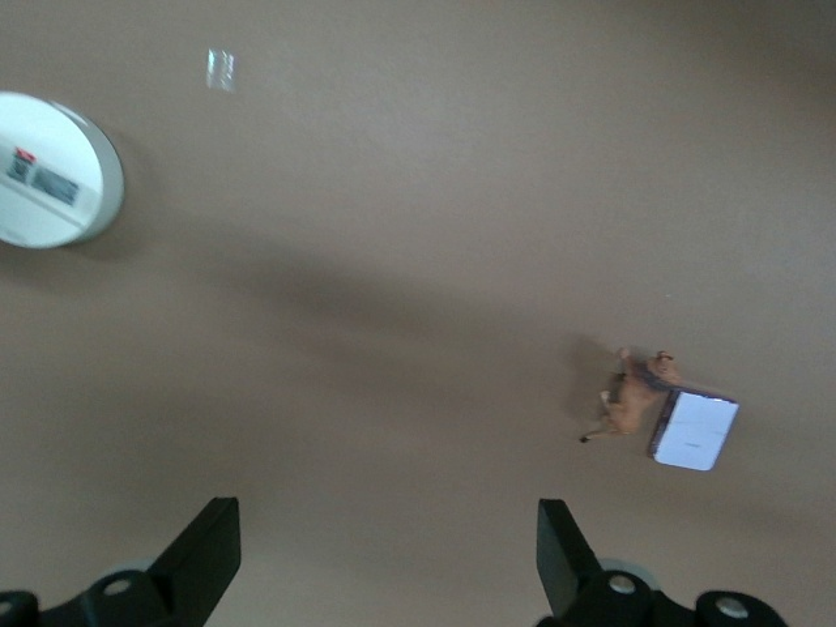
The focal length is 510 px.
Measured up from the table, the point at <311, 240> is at 0.000 metres.
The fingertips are 0.336 metres off the table.
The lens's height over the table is 0.479 metres.
